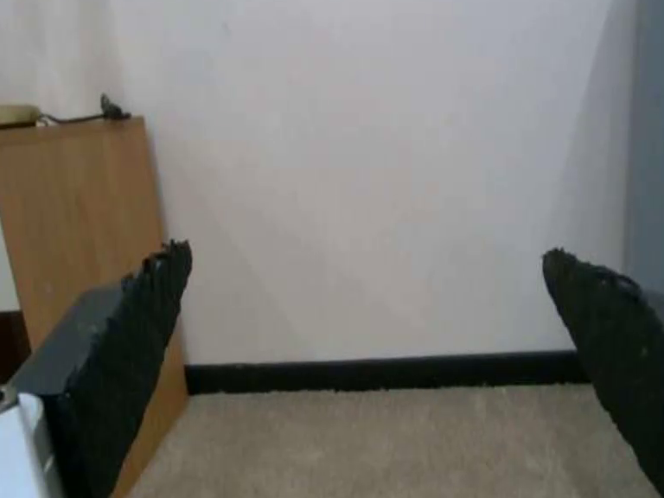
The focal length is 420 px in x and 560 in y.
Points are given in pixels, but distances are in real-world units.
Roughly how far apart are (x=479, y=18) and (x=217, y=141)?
48.2 cm

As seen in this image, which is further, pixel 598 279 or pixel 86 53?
pixel 86 53

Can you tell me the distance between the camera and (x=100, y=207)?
0.655 m

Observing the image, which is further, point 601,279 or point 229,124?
point 229,124

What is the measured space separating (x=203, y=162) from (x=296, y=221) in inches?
7.72

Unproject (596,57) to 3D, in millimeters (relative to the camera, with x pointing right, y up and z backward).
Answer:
(419, 228, -668)

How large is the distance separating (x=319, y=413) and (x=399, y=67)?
19.22 inches

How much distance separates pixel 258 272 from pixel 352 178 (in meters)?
0.230

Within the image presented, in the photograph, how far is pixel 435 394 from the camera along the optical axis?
2.598 ft

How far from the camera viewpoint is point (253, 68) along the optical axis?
29.72 inches

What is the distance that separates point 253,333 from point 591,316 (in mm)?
791

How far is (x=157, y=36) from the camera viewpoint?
770 mm

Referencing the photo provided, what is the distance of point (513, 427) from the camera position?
2.286 feet

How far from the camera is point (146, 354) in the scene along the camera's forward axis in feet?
0.315

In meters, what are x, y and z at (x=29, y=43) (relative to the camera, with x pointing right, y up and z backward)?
(-0.586, 0.299, -0.810)

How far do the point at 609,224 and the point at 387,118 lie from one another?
0.400 meters

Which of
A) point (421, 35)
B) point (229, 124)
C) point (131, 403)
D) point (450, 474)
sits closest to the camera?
point (131, 403)

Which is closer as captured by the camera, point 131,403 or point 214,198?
point 131,403

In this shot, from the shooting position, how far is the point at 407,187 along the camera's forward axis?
0.753 meters

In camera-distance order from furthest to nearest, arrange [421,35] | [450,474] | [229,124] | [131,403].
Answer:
[229,124] → [421,35] → [450,474] → [131,403]

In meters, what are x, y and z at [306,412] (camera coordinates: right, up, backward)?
(-0.048, -0.233, -0.791)

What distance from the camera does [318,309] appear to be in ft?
2.693

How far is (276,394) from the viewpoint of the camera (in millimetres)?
848
